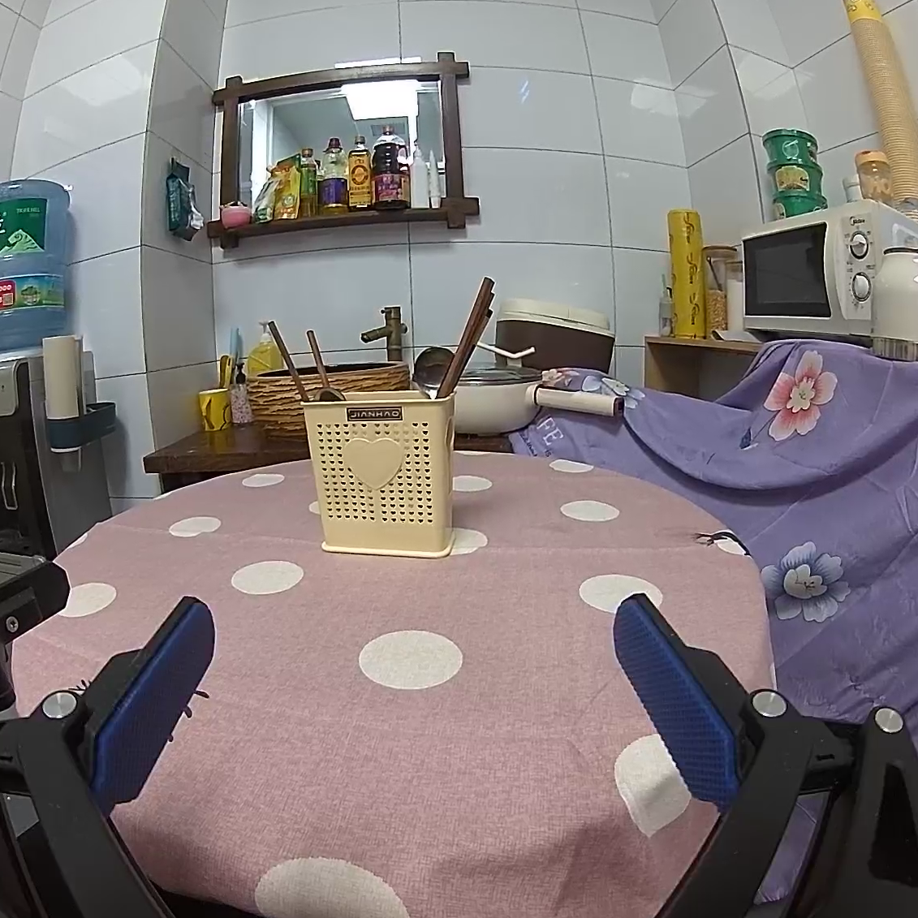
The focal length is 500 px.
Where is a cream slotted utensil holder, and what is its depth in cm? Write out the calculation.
Position in the image: (378, 447)
Edge pixels: (314, 474), (451, 474)
Span in the image = 451 - 314 = 137 px
Physical span ≈ 13.5 cm
Depth = focal length * physical span / span in the image = 500 * 13.5 / 137 = 49.3 cm
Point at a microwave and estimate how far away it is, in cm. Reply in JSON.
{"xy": [811, 268], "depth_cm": 68.8}
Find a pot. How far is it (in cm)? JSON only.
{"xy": [495, 400], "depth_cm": 96.1}
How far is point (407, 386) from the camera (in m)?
1.11
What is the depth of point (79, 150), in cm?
88.6
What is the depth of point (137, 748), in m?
0.07
